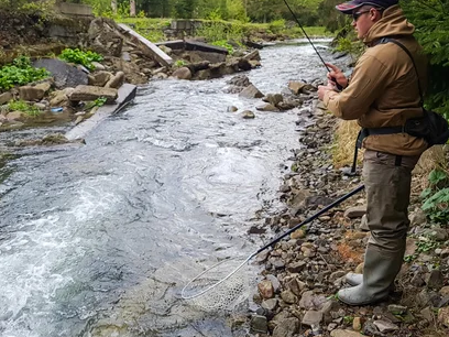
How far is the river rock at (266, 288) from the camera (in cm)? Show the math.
Edge pixels: (265, 279), (265, 299)
True size: about 16.7 cm
Size in the image = 299 - 279 = 20 px
Focal length: about 420 px
Depth = focal length * true size / size in the image = 420 * 16.7 / 20 = 350.7 cm
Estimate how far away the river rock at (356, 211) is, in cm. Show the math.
Edge pixels: (344, 213), (366, 210)
True size: about 23.3 cm
Size in the image = sqrt((366 - 344)^2 + (213 - 210)^2) = 22 px
Depth = focal length * true size / size in the image = 420 * 23.3 / 22 = 444.8 cm
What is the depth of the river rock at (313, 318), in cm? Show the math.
Edge pixels: (301, 319), (322, 319)
True size: about 15.0 cm
Size in the image = 322 - 301 = 21 px
Depth = focal length * true size / size in the image = 420 * 15.0 / 21 = 300.0 cm
